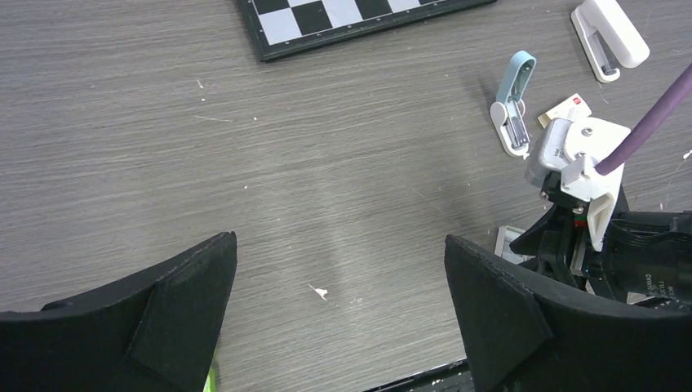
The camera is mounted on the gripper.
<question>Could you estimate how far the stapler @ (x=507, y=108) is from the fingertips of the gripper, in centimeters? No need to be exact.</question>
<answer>32cm.</answer>
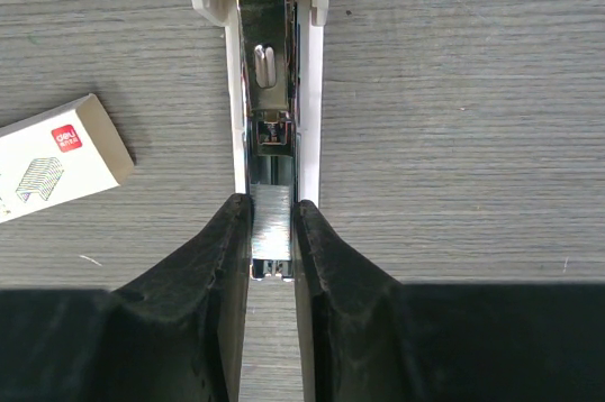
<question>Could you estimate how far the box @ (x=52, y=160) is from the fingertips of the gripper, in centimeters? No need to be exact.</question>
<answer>8cm.</answer>
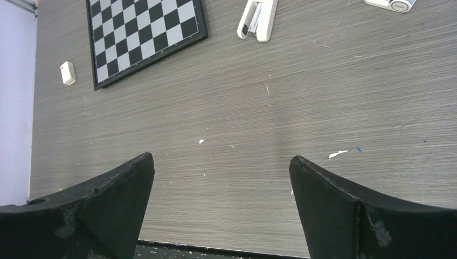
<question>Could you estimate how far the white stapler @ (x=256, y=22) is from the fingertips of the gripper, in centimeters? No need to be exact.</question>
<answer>32cm.</answer>
